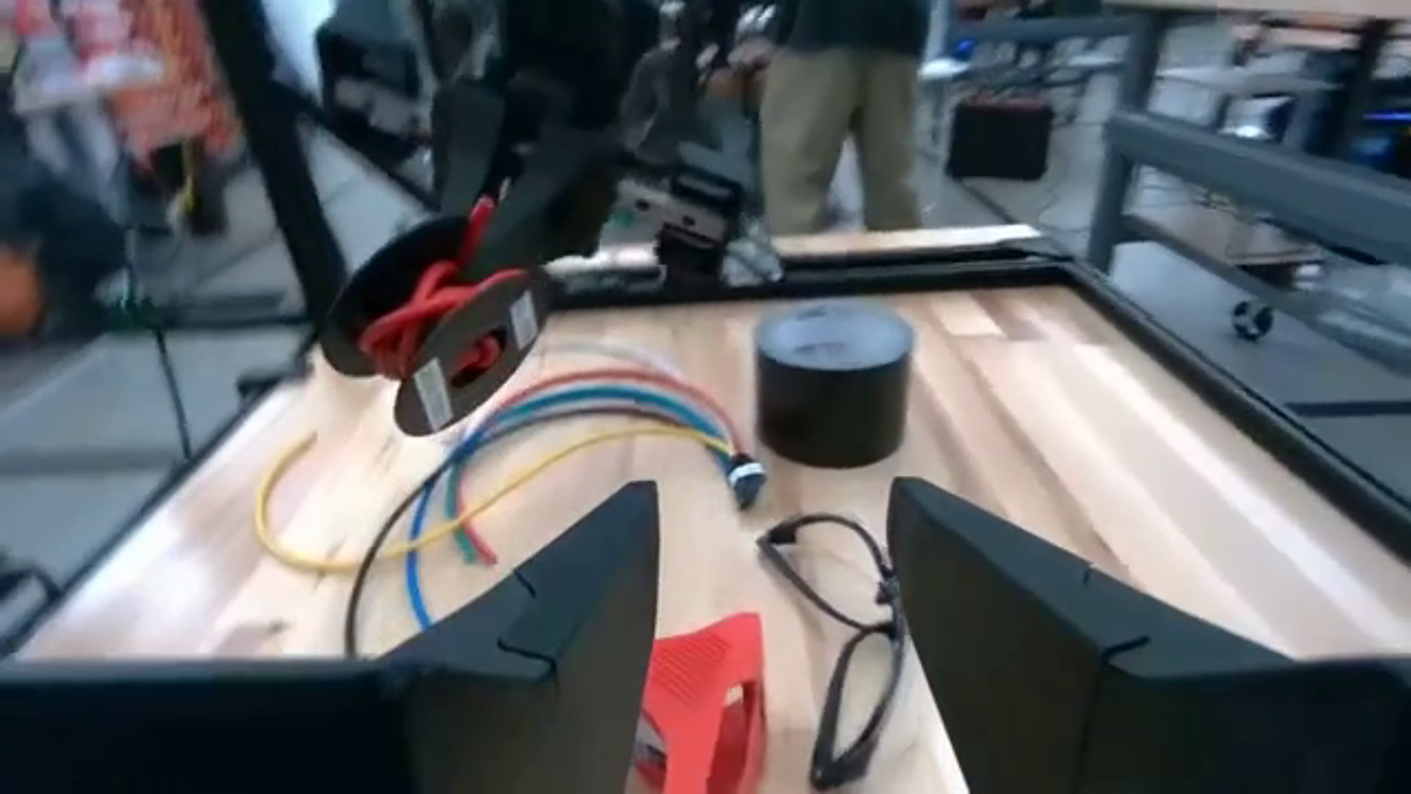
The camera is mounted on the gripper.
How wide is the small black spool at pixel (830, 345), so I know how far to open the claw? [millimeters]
Around 95 millimeters, I'd say.
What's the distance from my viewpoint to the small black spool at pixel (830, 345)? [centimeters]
That's 45.7 centimeters.
